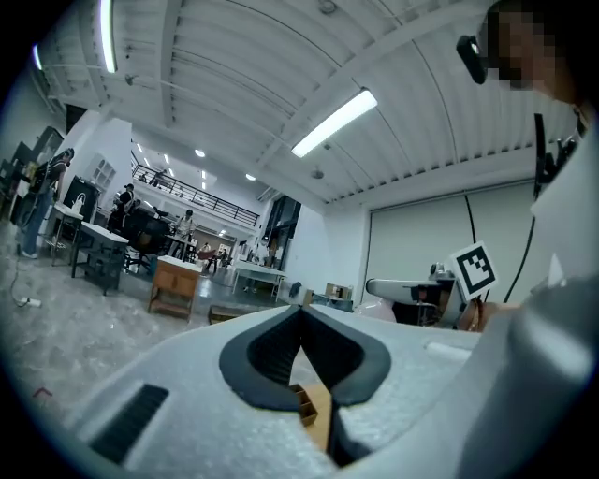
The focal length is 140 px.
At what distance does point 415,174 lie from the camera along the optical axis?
1875 mm

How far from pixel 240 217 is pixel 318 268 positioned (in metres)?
3.523

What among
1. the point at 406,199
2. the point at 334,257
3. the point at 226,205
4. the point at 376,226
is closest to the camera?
the point at 406,199

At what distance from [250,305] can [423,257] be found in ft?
9.991

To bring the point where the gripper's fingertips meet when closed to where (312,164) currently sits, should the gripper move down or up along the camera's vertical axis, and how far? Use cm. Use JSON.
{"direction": "up", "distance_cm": 129.6}

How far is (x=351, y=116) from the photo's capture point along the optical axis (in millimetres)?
1102

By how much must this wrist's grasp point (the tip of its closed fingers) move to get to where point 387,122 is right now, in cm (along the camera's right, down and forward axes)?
(105.2, -140.2, 114.7)

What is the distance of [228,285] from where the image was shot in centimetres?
336.0

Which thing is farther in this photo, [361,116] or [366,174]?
[366,174]

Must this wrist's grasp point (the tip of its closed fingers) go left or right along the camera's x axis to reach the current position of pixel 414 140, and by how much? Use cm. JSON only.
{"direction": "right", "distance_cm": 150.0}

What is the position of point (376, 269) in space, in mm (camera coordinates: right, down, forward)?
(1385, 651, 2308)

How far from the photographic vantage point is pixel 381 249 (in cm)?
237.2

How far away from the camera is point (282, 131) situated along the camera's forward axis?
1692 mm

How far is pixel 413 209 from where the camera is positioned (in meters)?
2.098

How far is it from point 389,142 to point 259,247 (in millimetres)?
3516

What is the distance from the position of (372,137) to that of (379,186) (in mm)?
1125

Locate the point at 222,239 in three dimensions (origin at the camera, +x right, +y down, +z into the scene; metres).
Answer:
(-3.441, 0.228, 5.778)

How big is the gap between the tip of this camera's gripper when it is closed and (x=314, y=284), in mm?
3146

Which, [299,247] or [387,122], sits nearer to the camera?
[387,122]

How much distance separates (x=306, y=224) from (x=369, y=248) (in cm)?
202.1

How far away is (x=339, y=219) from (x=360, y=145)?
5.628ft

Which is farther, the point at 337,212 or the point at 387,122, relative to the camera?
the point at 337,212

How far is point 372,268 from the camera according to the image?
2.366 meters

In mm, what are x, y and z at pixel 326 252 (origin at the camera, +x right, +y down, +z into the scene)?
(601, 416, 3150)

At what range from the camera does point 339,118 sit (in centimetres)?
115.9

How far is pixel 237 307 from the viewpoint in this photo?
219.8 centimetres

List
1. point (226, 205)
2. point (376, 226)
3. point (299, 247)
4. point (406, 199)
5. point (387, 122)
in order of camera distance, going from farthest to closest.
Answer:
point (226, 205)
point (299, 247)
point (376, 226)
point (406, 199)
point (387, 122)
